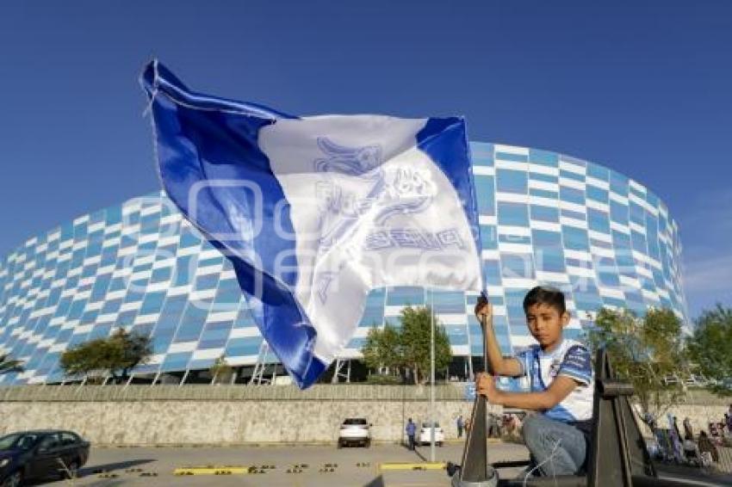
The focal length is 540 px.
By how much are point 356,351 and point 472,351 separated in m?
10.0

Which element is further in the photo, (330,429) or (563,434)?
(330,429)

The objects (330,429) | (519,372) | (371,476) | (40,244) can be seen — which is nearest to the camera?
(519,372)

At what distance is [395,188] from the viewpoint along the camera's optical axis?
505 cm

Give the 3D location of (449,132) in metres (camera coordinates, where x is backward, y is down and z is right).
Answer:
(-5.00, -1.03, 0.77)

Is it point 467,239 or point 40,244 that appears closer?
point 467,239

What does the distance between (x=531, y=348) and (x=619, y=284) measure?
57.2 m

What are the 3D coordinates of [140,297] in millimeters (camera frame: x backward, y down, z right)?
(-57562, 5737, -24002)

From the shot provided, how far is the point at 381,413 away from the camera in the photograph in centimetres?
3192

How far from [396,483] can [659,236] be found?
6329 centimetres

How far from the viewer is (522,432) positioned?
8.88ft

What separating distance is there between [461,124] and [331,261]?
5.77 ft

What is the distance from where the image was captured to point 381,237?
4.76 m

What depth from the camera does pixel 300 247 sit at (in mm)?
4688

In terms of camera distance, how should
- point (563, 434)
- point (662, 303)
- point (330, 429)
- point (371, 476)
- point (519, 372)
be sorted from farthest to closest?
point (662, 303) → point (330, 429) → point (371, 476) → point (519, 372) → point (563, 434)

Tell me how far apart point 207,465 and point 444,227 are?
17.3 m

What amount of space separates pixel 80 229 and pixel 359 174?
7836 cm

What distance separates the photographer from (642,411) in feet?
99.3

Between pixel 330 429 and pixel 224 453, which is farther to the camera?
pixel 330 429

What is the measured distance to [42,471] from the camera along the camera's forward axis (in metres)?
15.6

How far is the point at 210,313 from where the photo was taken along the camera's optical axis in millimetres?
52344

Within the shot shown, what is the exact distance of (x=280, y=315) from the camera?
4.35 meters

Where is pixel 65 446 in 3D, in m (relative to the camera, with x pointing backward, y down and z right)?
(-16.98, 6.40, -9.47)
